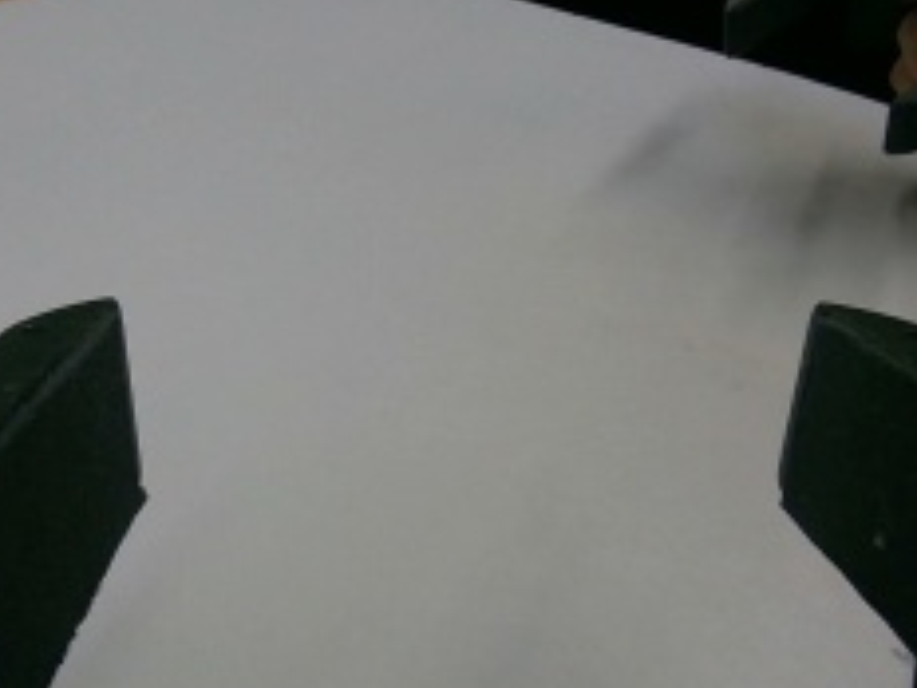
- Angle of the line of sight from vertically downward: 53 deg
